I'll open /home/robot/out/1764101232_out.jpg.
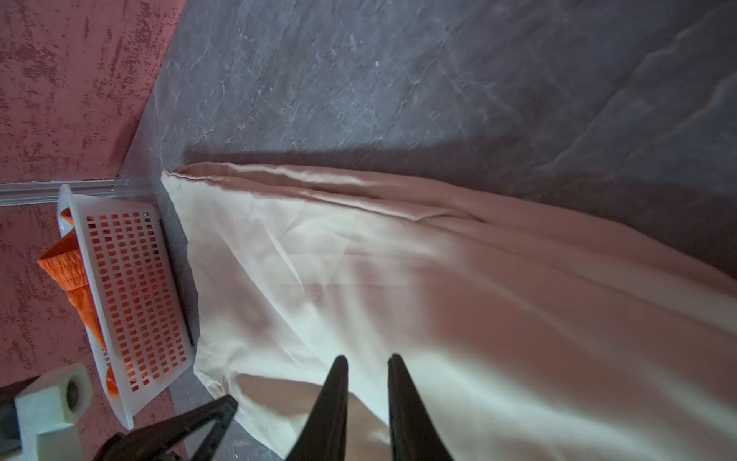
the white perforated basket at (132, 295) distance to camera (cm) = 40.0
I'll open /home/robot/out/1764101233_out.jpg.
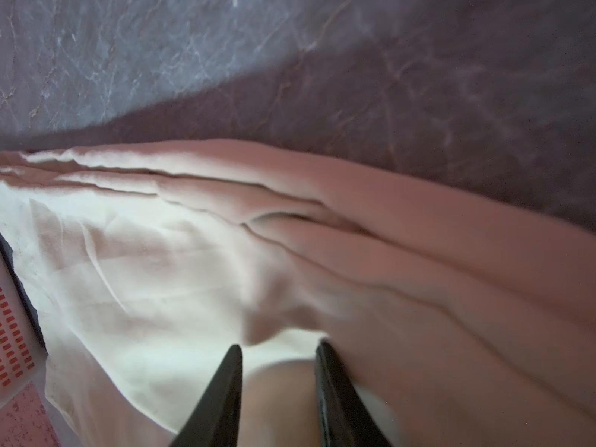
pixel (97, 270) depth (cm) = 13.4
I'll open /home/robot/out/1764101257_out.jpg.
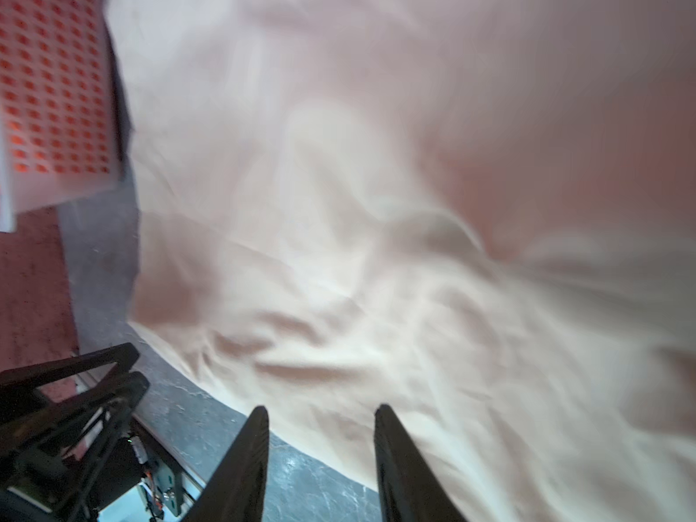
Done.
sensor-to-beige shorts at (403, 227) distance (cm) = 15.5
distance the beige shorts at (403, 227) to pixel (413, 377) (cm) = 7.6
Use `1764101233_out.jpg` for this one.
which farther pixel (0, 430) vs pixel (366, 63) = pixel (0, 430)
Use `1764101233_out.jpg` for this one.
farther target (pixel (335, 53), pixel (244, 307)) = pixel (244, 307)
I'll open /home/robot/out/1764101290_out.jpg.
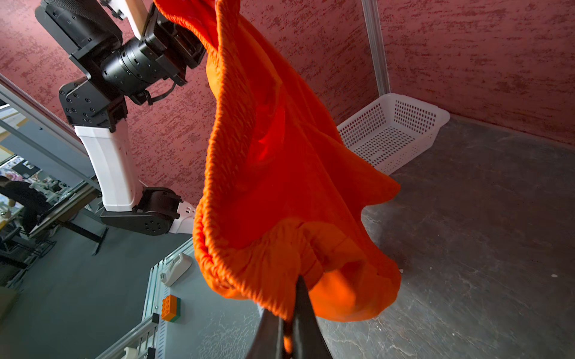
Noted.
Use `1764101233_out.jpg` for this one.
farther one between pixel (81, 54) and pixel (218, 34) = pixel (81, 54)
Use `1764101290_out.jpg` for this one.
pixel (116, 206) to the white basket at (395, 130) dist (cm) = 85.7
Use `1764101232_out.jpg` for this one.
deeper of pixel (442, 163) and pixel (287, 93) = pixel (287, 93)
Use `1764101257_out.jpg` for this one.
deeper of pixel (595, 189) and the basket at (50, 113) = basket at (50, 113)
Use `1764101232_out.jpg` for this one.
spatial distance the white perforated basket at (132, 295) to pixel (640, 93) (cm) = 57.5
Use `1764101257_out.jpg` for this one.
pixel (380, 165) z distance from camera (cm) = 15.5
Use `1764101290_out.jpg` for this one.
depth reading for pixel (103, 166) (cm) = 36.1
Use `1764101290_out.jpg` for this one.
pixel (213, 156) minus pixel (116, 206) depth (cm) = -32.5
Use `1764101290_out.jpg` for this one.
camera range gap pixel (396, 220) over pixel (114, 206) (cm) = 14.7
